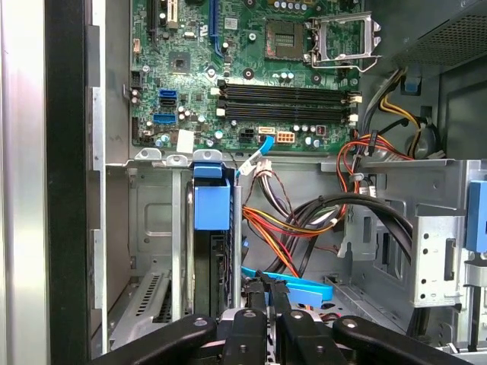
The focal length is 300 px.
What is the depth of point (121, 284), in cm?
27.5
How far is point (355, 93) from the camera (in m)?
0.326
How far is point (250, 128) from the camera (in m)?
0.323
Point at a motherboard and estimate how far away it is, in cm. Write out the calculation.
Position in the image: (222, 71)
Edges: (130, 76), (358, 76)
Size in pixels = 358 - 130 = 228 px
True size: about 24.7 cm
Distance = focal length * true size / size in pixels = 300 * 24.7 / 228 = 32.5 cm
